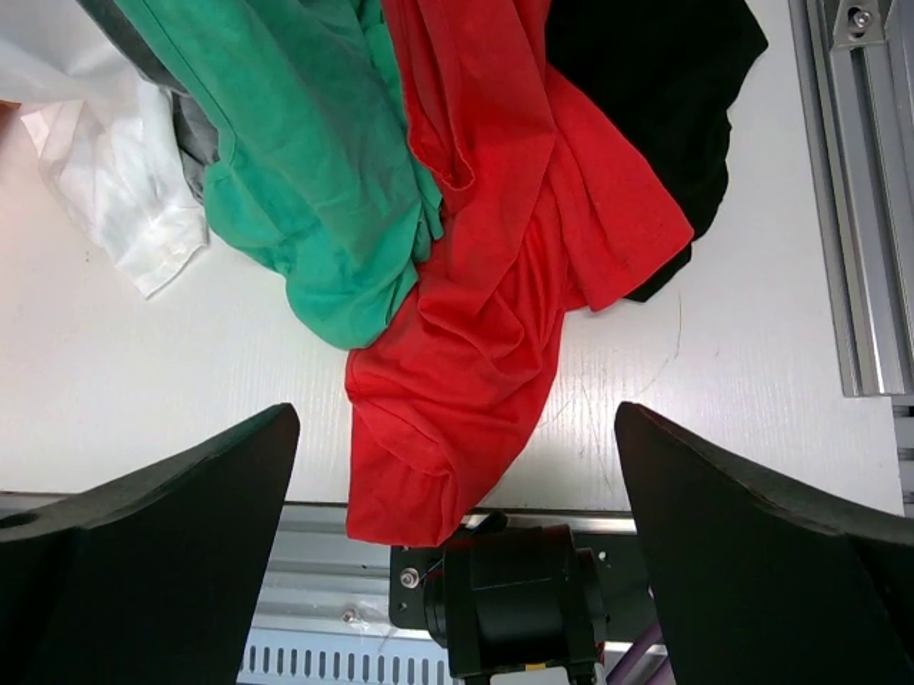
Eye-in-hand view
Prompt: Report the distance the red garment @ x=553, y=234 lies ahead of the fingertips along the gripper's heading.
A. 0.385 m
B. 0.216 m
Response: B. 0.216 m

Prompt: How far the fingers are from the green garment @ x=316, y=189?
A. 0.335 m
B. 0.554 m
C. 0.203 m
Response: C. 0.203 m

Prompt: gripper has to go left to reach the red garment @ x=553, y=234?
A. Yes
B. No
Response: B. No

